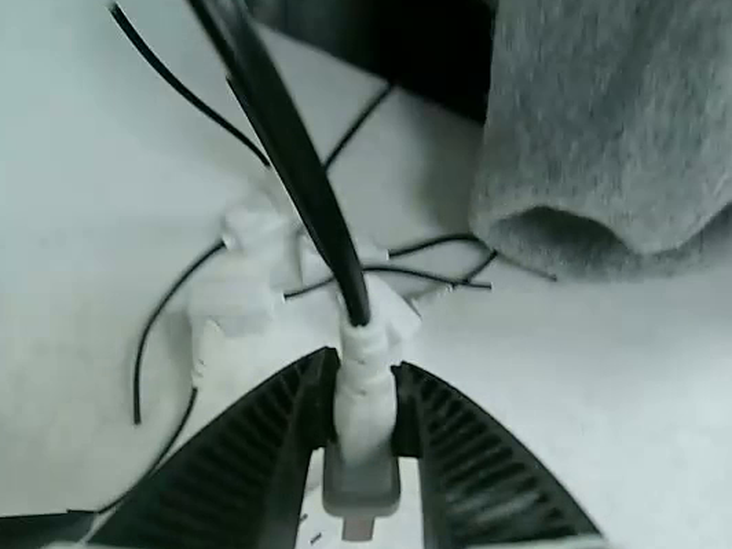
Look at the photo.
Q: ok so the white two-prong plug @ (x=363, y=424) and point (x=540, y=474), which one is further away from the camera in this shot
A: the white two-prong plug @ (x=363, y=424)
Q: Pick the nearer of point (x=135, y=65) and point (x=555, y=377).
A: point (x=555, y=377)
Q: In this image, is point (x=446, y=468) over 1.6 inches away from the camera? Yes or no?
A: yes
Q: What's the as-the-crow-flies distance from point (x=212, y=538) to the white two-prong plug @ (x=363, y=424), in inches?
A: 1.7 inches
